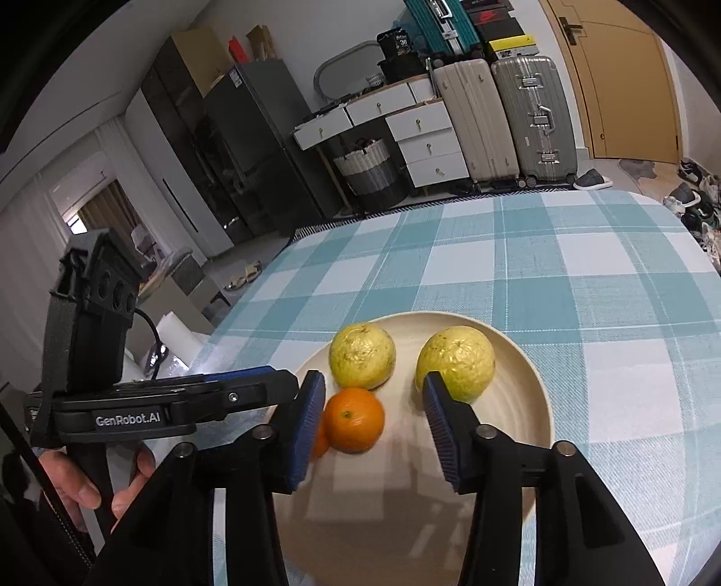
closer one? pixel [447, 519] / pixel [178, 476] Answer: pixel [178, 476]
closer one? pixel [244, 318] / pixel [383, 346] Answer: pixel [383, 346]
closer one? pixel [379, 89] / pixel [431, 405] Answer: pixel [431, 405]
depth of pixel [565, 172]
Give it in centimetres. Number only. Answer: 114.9
